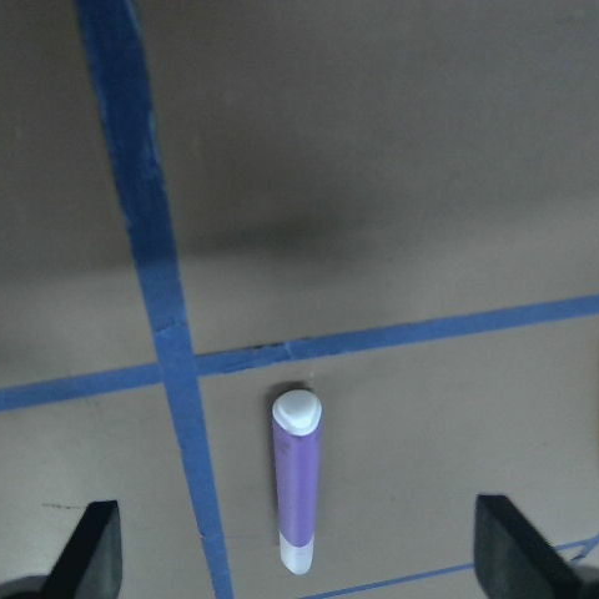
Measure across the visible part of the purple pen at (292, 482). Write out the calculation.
Actual size ≈ 1.4 cm
Opposite edges: (277, 482), (316, 482)
Size in the image = 316 - 277 = 39 px
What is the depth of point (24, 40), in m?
0.097
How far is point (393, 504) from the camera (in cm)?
26.0
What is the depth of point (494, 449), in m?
0.239
